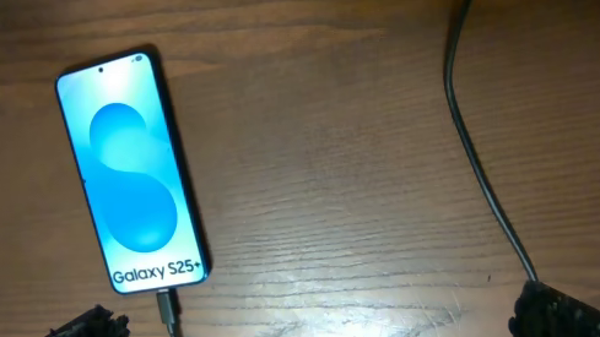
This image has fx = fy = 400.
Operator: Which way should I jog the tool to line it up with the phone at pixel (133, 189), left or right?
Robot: left
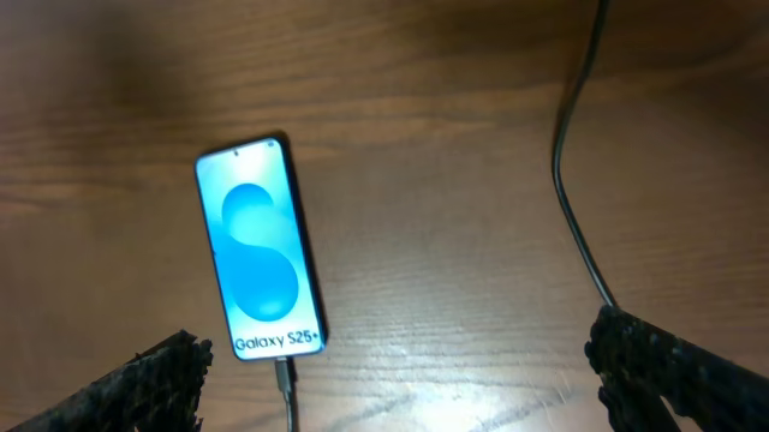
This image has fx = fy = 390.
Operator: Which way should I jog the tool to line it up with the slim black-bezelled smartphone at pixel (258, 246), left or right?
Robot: left
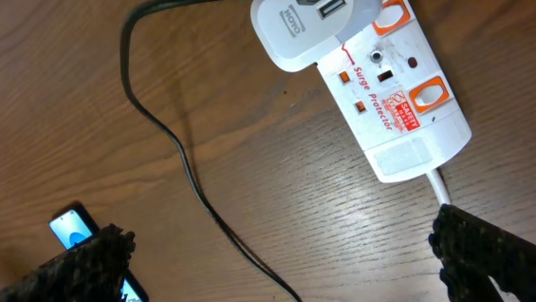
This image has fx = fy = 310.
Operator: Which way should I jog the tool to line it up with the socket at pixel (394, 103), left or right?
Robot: right
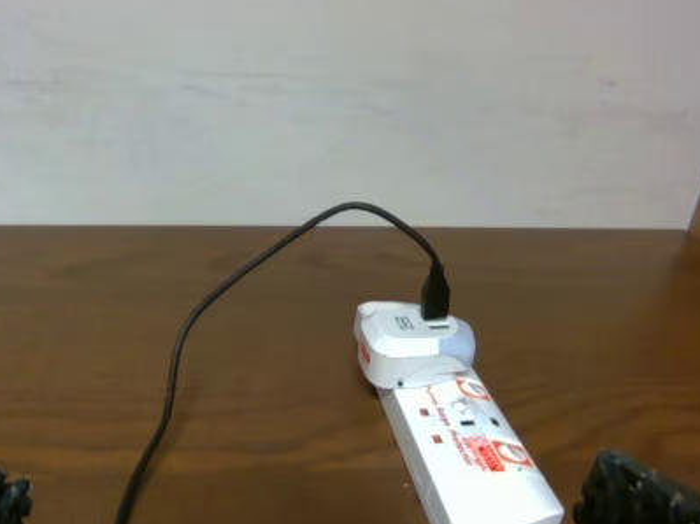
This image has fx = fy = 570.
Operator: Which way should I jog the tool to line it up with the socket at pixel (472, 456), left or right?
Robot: right
